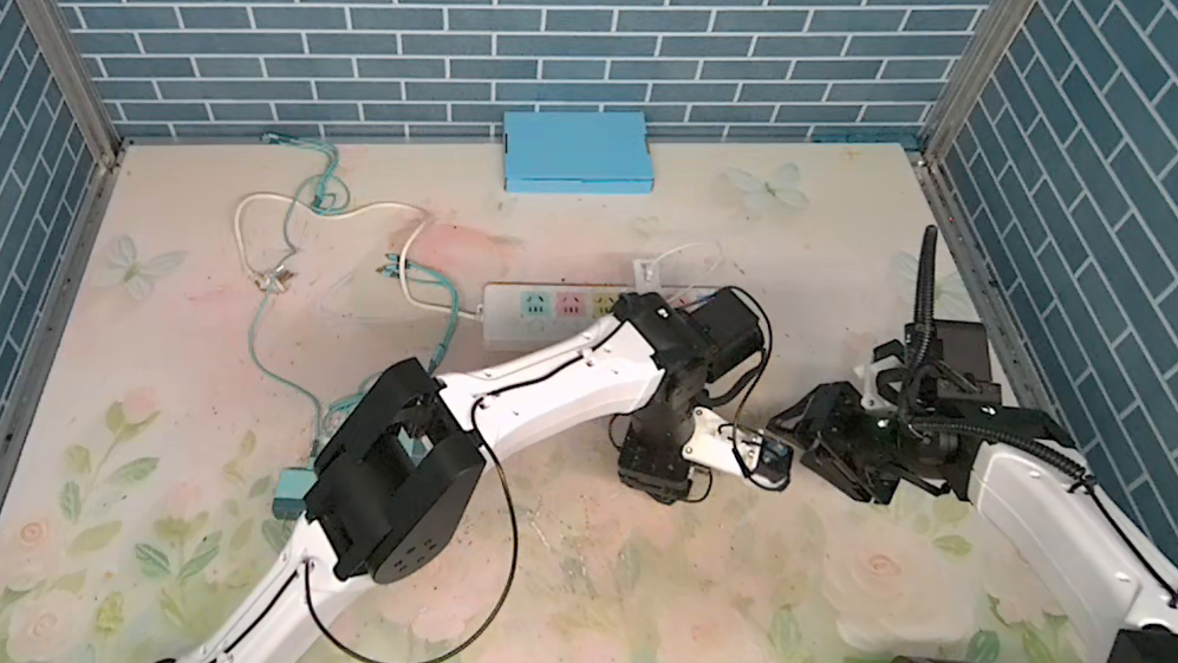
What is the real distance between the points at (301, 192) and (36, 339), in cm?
37.6
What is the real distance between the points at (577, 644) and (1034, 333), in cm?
69.3
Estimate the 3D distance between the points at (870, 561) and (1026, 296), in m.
0.433
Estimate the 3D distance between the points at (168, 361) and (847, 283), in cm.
84.0
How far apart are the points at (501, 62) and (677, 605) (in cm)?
69.5
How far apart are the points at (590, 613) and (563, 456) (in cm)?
16.1
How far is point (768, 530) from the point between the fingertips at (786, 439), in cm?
9.9
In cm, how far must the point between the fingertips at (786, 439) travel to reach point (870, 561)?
14.8
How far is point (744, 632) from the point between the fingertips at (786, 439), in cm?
18.7
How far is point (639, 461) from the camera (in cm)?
80.8
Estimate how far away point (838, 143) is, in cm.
128.6
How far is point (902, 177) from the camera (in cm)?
122.7
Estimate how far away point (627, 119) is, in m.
1.249
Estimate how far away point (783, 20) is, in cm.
113.0
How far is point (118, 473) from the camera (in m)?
0.927
